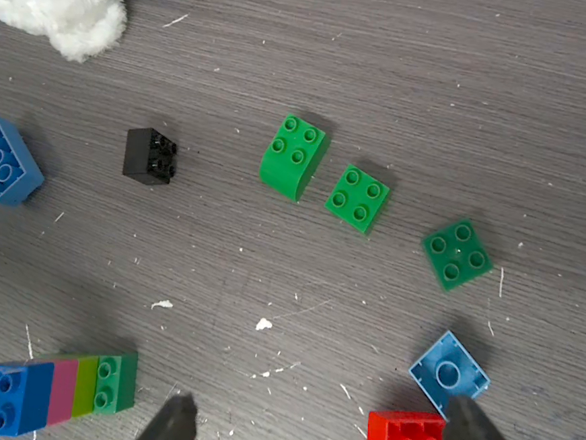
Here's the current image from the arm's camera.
does point (x=485, y=358) sit closer to the lens than point (x=258, y=217) does
Yep.

Which one's further back, point (x=125, y=99) or point (x=432, y=143)?
point (x=125, y=99)

Estimate the distance from the camera to point (x=227, y=312). Answer in cm. Just the number.
32.1

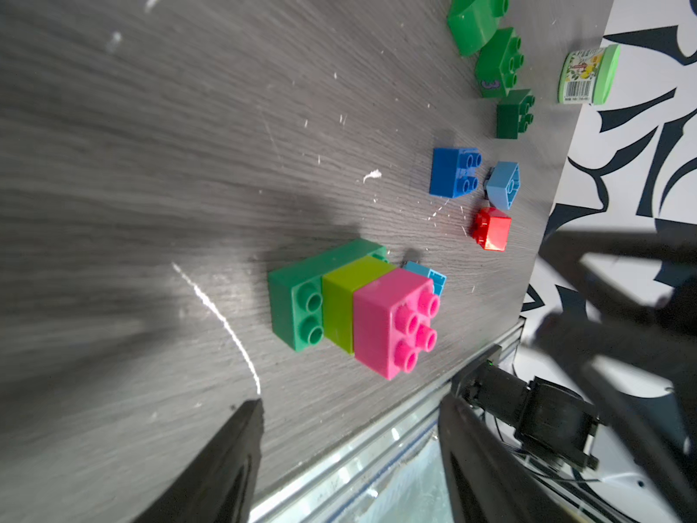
does point (x=304, y=487) sit closer to the lens than point (x=546, y=106) does
Yep.

Which one's further back, point (x=435, y=123) or point (x=145, y=342)?
point (x=435, y=123)

Estimate the distance from the camera to point (x=124, y=399). Answer in cm. Just the number.
10.3

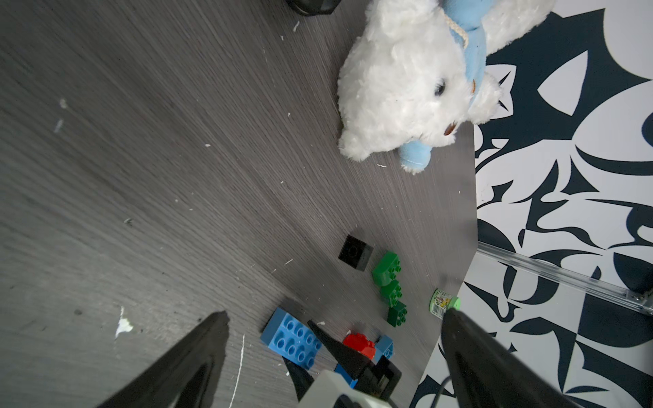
does point (x=565, y=297) sit closer to the lens than point (x=315, y=65) does
Nope.

Which one's further back, point (x=164, y=33) or point (x=450, y=384)?
point (x=450, y=384)

Estimate the distance from the camera to point (x=71, y=53). Answer in cm. Just the number.
11.5

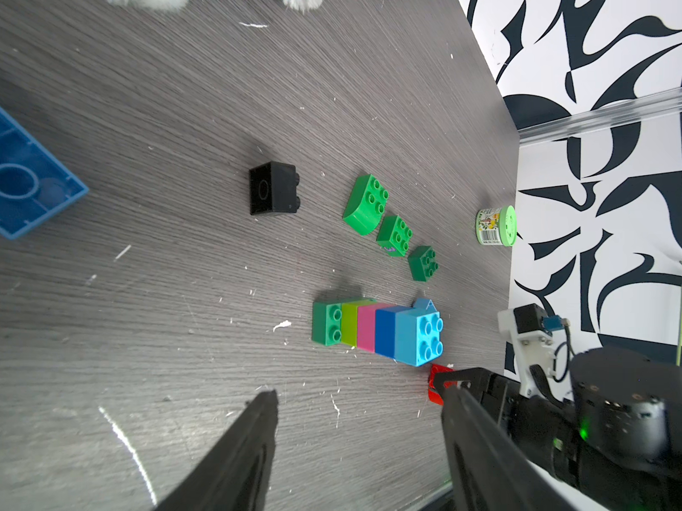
does point (x=53, y=146) sit closer to the lens than point (x=184, y=233) does
Yep.

Which one's further back, point (x=206, y=188) or point (x=564, y=61)?
point (x=564, y=61)

Estimate the distance from the camera to point (x=192, y=485). Answer in cm. Just the number.
6.5

